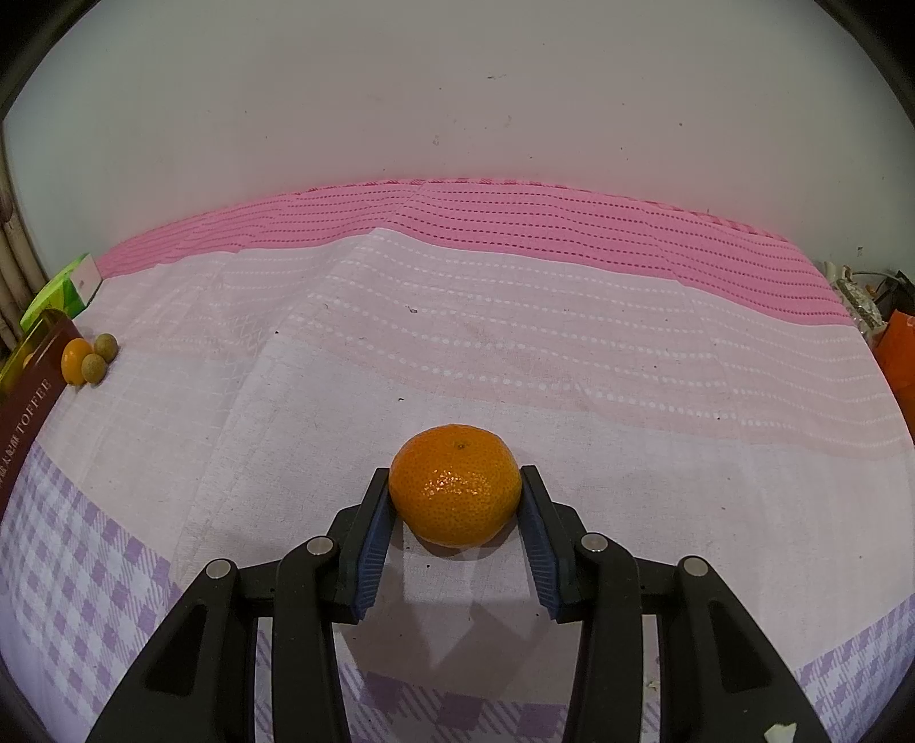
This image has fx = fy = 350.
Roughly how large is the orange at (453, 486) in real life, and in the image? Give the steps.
Physical size ~ 3.8 cm
Opposite edges: (400, 514), (513, 457)
Size in the image = sqrt((513 - 400)**2 + (514 - 457)**2) = 127 px
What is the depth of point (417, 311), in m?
0.181
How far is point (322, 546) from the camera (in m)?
0.074
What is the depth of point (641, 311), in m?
0.185
